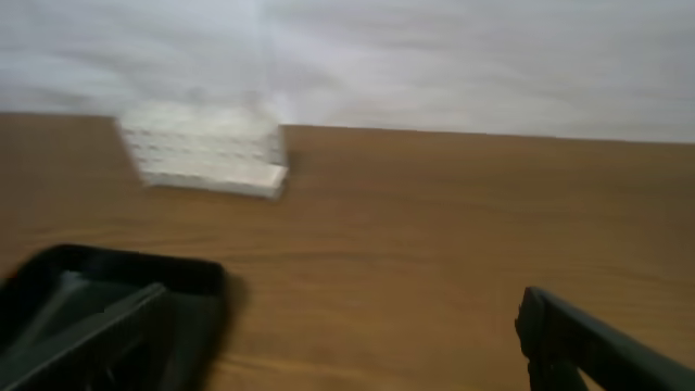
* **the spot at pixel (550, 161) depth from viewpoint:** 49.2 centimeters
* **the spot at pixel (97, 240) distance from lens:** 38.7 centimeters
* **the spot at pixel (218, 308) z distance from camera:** 27.3 centimeters
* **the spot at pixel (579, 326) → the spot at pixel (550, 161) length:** 48.4 centimeters
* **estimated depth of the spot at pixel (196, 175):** 43.4 centimeters
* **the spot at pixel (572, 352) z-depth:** 7.5 centimeters
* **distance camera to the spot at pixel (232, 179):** 42.8 centimeters
